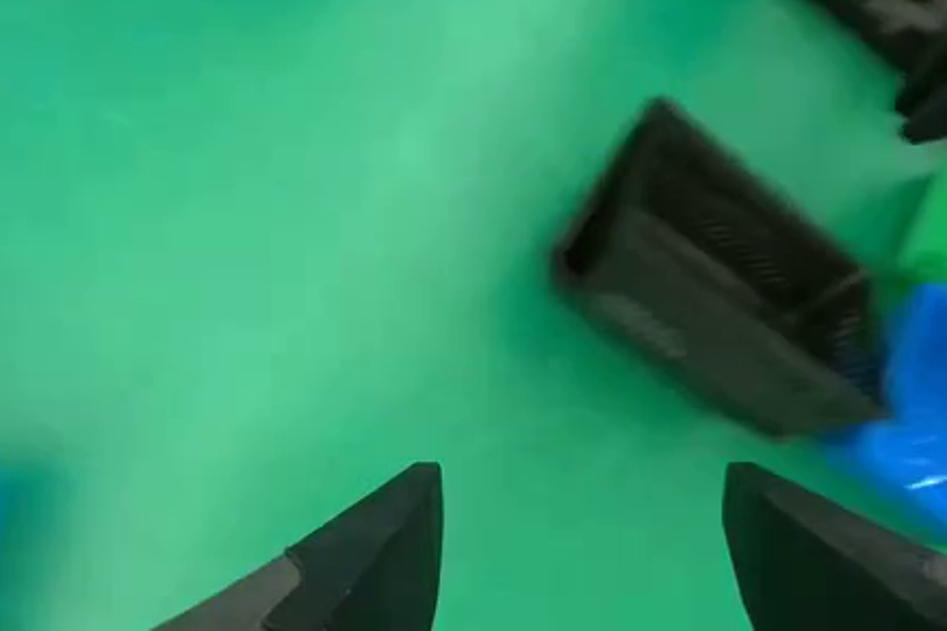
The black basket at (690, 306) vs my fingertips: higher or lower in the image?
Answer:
higher
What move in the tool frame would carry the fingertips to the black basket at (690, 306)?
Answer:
right 2.6 in; down 1.0 in; forward 8.2 in
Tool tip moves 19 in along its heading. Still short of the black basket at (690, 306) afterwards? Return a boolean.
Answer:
false
